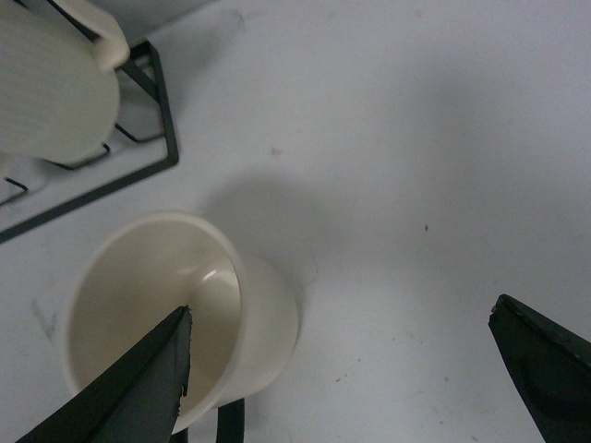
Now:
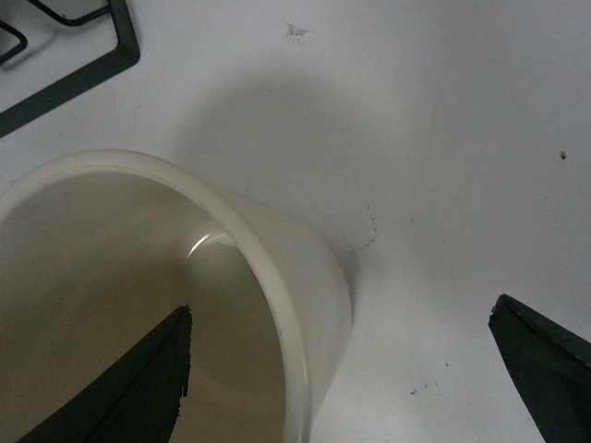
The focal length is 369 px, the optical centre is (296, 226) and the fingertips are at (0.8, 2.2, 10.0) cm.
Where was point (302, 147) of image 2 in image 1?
[276, 220]
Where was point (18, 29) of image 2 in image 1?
[104, 143]
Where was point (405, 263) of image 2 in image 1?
[334, 293]
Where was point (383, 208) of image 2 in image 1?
[323, 258]
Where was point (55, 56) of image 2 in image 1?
[124, 160]
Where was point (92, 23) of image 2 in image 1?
[152, 141]
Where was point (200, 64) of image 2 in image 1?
[216, 168]
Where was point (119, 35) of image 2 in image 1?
[168, 149]
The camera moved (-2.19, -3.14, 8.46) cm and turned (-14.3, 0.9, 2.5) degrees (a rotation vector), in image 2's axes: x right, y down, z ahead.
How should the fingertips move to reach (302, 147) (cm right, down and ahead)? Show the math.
In image 1: (276, 220)
Lens distortion: small
Corrected for the turn = (276, 220) rotated by (14.3, -0.9, -2.5) degrees = (267, 127)
Shift in x = 267 - 302 = -35 px
Pixels from centre = 267 - 296 = -29 px
Depth = (focal length * move right - pixels from centre * move ahead) / shift = (369 * (-2.19) - (-29) * 8.46) / (-35) = (-808.11 - (-245.34)) / (-35) = -562.77 / (-35) = 16.1 cm
Right of the camera = (x - centre x) * depth / focal length = (302 - 296) * 16.1 / 369 = 0.3 cm
Down from the camera = (y - centre y) * depth / focal length = (147 - 226) * 16.1 / 369 = -3.4 cm
From the fingertips = (right, down, depth) - fingertips = (0.3, -3.4, 16.1) - (0.8, 2.2, 10.0) = (-0.5, -5.6, 6.1) cm
If I closed now, would that point be between the fingertips? no
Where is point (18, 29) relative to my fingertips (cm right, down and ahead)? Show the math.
In image 1: (104, 143)
Lens distortion: small
Corrected for the turn = (104, 143) rotated by (14.3, -0.9, -2.5) degrees = (72, 47)
Shift in x = 72 - 18 = 54 px
Pixels from centre = 72 - 296 = -224 px
Depth = (focal length * move right - pixels from centre * move ahead) / shift = (369 * (-2.19) - (-224) * 8.46) / 54 = (-808.11 - (-1895.04)) / 54 = 1086.93 / 54 = 20.1 cm
Right of the camera = (x - centre x) * depth / focal length = (18 - 296) * 20.1 / 369 = -15.1 cm
Down from the camera = (y - centre y) * depth / focal length = (29 - 226) * 20.1 / 369 = -10.7 cm
From the fingertips = (right, down, depth) - fingertips = (-15.1, -10.7, 20.1) - (0.8, 2.2, 10.0) = (-15.9, -12.9, 10.1) cm
If I closed now, would that point be between the fingertips? no
